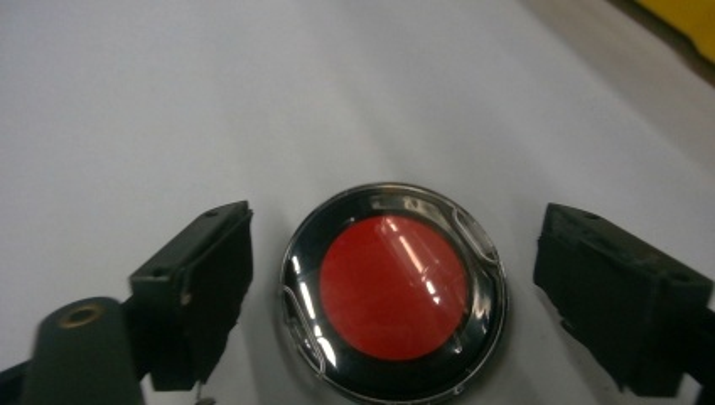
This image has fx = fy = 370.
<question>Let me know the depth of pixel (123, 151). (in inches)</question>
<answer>5 inches</answer>
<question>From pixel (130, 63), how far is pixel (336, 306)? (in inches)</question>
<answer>5 inches</answer>
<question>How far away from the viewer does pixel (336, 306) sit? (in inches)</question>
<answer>4 inches</answer>
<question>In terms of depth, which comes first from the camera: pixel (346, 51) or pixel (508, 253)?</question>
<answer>Pixel (508, 253)</answer>
